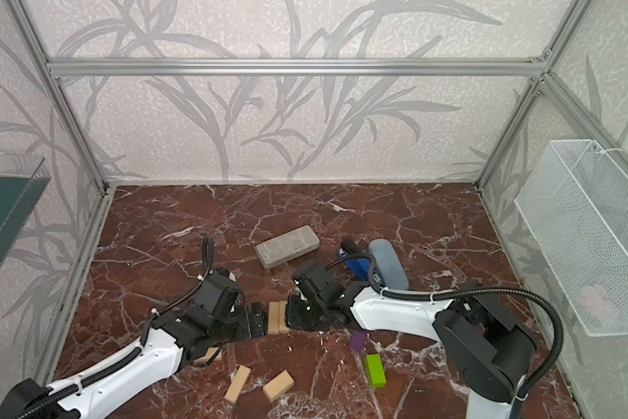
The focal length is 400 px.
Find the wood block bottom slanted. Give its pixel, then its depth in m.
(242, 373), 0.863 m
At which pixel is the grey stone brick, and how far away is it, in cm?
(273, 252), 103.9 cm
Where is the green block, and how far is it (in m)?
(374, 363), 0.869 m
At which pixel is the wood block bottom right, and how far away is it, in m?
(284, 381), 0.838 m
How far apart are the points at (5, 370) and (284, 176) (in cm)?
86.3
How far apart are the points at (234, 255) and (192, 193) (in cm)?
26.7
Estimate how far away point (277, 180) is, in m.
1.27
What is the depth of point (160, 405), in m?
0.83
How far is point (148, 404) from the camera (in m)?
0.83
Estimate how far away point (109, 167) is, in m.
1.23
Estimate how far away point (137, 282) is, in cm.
102.4
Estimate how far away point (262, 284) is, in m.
1.02
